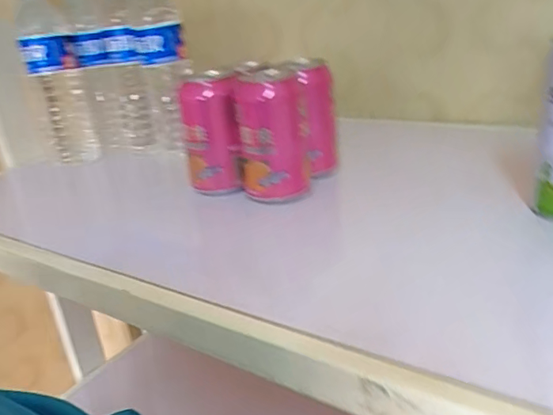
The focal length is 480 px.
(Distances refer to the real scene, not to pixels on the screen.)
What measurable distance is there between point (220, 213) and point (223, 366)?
33.8 centimetres

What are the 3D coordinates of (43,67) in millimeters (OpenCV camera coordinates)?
(-275, -164, 563)

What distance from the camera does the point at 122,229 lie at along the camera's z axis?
0.70 m

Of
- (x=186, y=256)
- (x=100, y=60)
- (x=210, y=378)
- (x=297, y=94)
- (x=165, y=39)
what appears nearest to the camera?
(x=297, y=94)

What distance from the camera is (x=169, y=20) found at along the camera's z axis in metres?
0.54

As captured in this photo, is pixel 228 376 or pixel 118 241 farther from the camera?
pixel 228 376

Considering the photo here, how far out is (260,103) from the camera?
1.334 feet

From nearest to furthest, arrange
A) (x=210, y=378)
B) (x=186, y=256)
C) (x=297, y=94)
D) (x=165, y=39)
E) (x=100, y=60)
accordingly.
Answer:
(x=297, y=94), (x=165, y=39), (x=100, y=60), (x=186, y=256), (x=210, y=378)

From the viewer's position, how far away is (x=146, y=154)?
2.035 ft

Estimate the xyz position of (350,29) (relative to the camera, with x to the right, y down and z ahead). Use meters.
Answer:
(0.131, -0.316, 0.849)

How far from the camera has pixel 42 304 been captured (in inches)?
36.64

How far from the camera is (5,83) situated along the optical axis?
550 mm

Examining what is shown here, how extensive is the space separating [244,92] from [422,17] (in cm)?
41.2

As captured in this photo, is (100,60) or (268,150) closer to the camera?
(268,150)

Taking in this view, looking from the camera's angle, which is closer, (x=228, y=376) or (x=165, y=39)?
(x=165, y=39)

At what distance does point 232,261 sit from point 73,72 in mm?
310

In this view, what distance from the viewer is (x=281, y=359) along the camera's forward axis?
0.871ft

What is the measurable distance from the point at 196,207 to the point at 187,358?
1.077ft

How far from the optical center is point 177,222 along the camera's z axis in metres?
0.65

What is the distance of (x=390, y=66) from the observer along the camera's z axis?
737mm

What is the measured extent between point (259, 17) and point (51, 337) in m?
0.75

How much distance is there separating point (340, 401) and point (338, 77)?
21.28 inches

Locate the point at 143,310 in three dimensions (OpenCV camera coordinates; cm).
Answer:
(-8.9, 6.8, 31.9)
